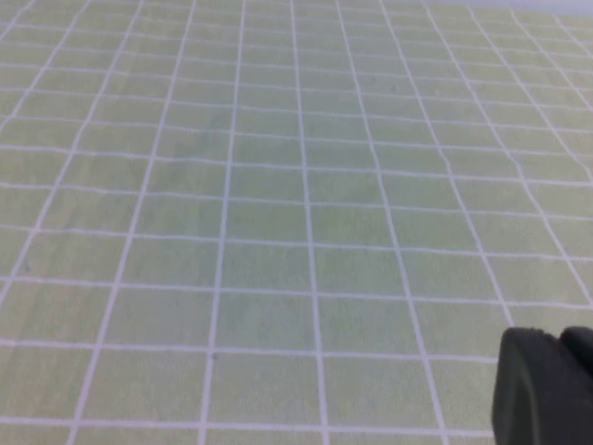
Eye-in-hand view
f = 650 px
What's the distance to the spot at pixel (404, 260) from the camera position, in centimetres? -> 36.5
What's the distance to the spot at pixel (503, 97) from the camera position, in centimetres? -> 56.1
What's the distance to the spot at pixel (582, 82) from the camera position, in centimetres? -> 60.4
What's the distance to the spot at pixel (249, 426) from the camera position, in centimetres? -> 26.6
